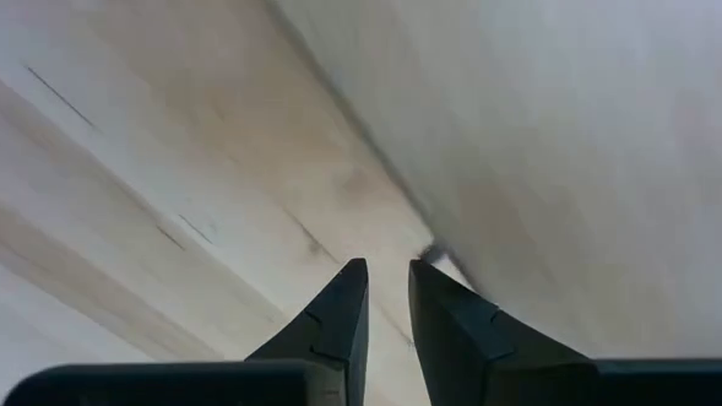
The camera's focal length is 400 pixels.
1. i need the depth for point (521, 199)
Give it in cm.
24.8 cm.
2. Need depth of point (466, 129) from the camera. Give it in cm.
22.5 cm.
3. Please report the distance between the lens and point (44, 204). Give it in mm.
186 mm.
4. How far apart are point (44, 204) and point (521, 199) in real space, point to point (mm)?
258 mm.
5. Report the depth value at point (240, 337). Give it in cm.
23.1 cm.
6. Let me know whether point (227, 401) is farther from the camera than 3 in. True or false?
False.
